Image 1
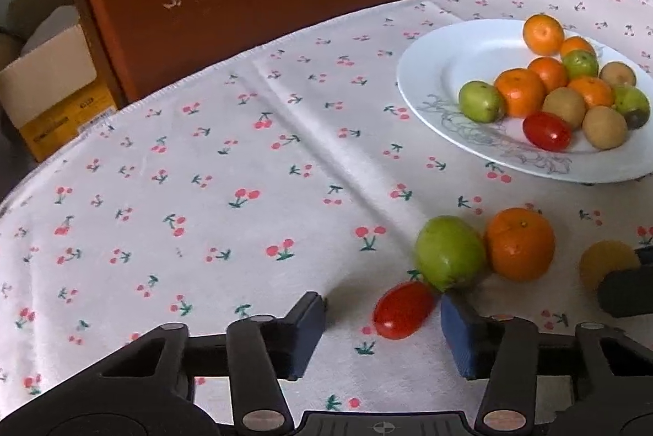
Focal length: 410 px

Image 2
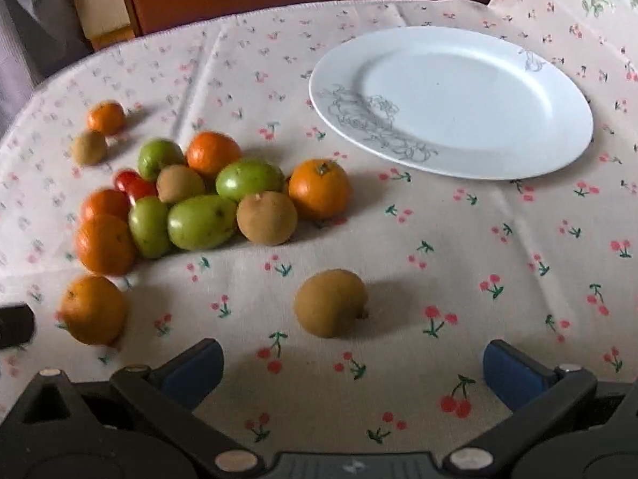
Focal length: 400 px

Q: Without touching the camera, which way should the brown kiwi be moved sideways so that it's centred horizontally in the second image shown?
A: right
